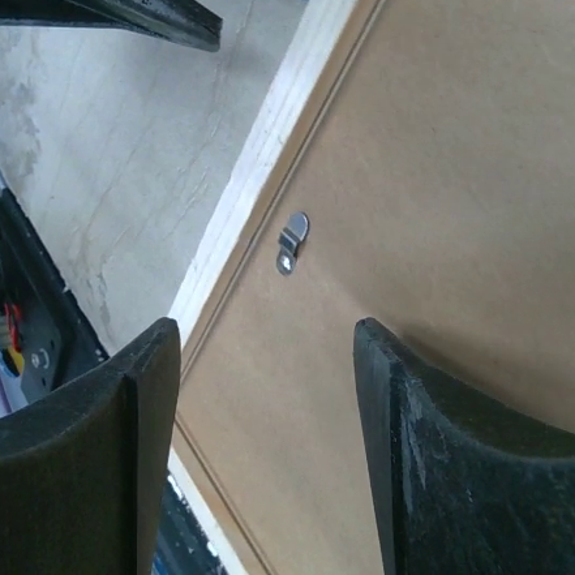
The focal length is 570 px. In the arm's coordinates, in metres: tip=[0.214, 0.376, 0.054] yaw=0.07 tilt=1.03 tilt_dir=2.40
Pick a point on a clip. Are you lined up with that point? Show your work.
Clip: at (291, 241)
Where the gripper would land if it went straight down: (356, 303)
Offset right in the picture ≈ -0.024 m
Offset up in the picture ≈ 0.017 m
Picture right, in the arm's axes = (cos(yaw), sin(yaw)) = (cos(0.07), sin(0.07)) = (0.998, 0.070)
Picture up, in the arm's axes = (-sin(yaw), cos(yaw)) = (-0.070, 0.998)
Move = offset right · picture right + offset up · picture up = -0.024 · (0.998, 0.070) + 0.017 · (-0.070, 0.998) = (-0.025, 0.015) m
Target = tip + move = (0.214, 0.376) + (-0.025, 0.015) = (0.189, 0.391) m
Distance to move = √((-0.025)² + 0.015²) = 0.029 m
Lined up (within 0.02 m)? 0.029 ≥ 0.02, so no
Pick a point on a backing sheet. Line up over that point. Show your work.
Backing sheet: at (557, 145)
Where the gripper would land if it went straight down: (356, 303)
Offset right in the picture ≈ 0.053 m
Offset up in the picture ≈ 0.047 m
Picture right, in the arm's axes = (cos(yaw), sin(yaw)) = (cos(0.07), sin(0.07)) = (0.998, 0.070)
Picture up, in the arm's axes = (-sin(yaw), cos(yaw)) = (-0.070, 0.998)
Move = offset right · picture right + offset up · picture up = 0.053 · (0.998, 0.070) + 0.047 · (-0.070, 0.998) = (0.050, 0.051) m
Target = tip + move = (0.214, 0.376) + (0.050, 0.051) = (0.264, 0.427) m
Distance to move = √(0.050² + 0.051²) = 0.071 m
Already lined up (within 0.02 m)? 0.071 ≥ 0.02, so no
